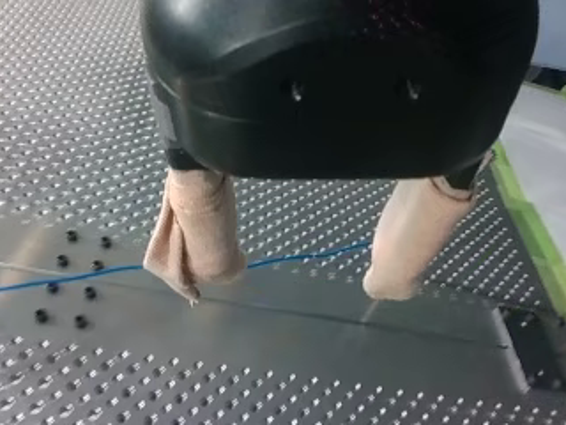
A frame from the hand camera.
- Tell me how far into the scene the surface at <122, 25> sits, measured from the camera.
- 82.4 centimetres
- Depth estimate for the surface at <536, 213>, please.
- 76.8 centimetres
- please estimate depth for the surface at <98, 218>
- 52.6 centimetres
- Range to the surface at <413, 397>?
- 47.7 centimetres
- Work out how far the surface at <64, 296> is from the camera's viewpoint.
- 45.1 centimetres
